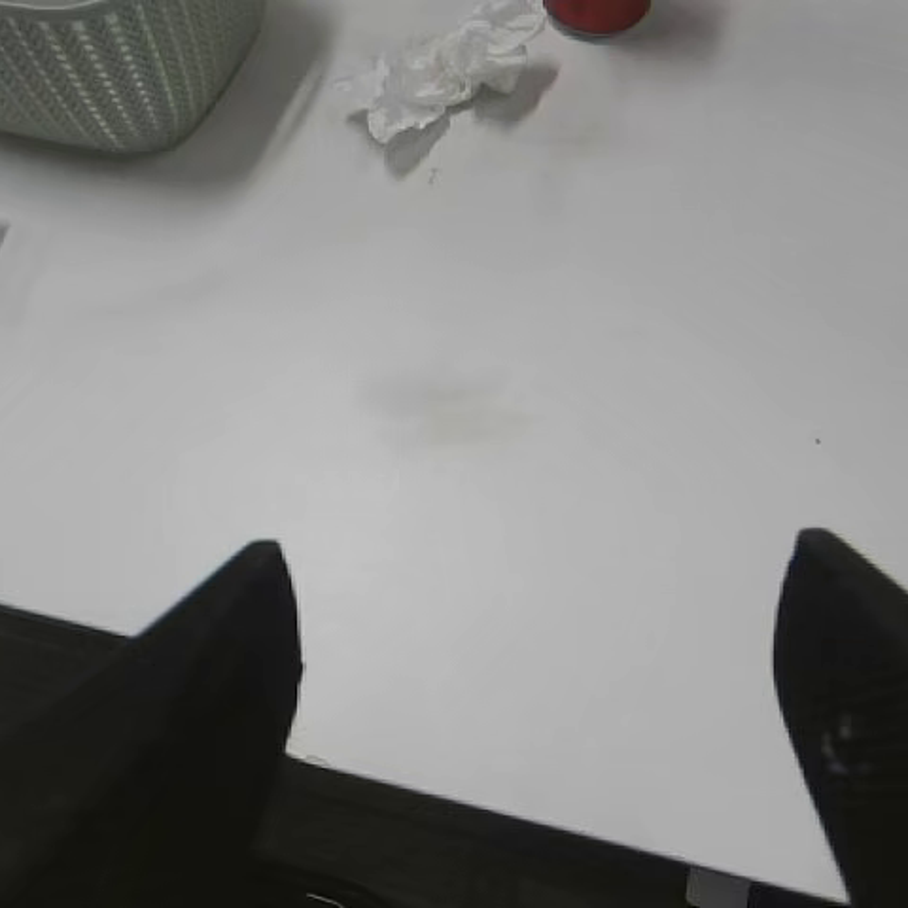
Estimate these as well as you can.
> Sideways and up-down adjustment to point the claw at the basket at (97, 65)? Answer in mm. Roughly is fine.
left by 160 millimeters; up by 49 millimeters
> Give the depth of the basket at (97, 65) relative to the camera. Answer in mm. Roughly is fine.
348 millimeters
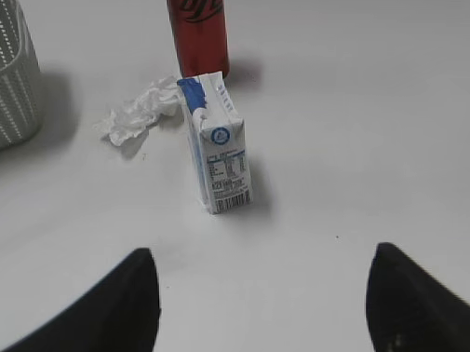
> Sideways and up-down adjustment to point the claw at the can at (196, 25)? Answer in mm. Roughly is fine.
left by 59 millimeters; up by 33 millimeters
> Give the depth of the can at (196, 25) relative to the camera. Answer in mm. Roughly is fine.
444 millimeters
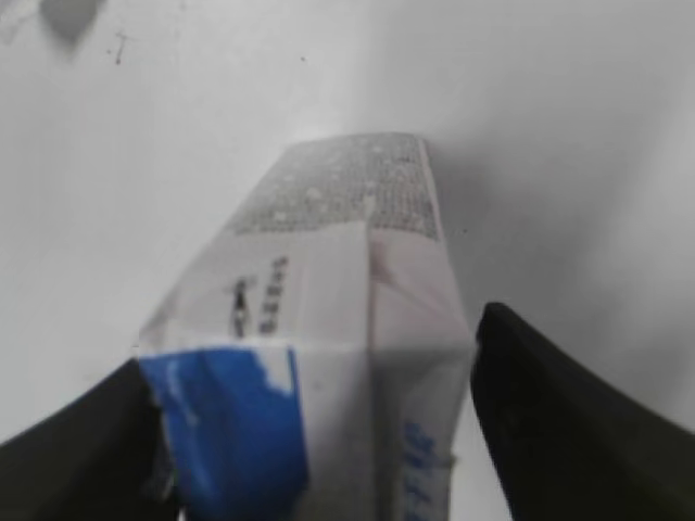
> Sideways and up-down adjustment to point the claw at the milk at (358, 326)? Answer in mm. Roughly is fine.
right by 1 millimeter; up by 41 millimeters
> Give the depth of the milk at (358, 326) relative to the camera. Answer in mm. Roughly is fine.
57 millimeters
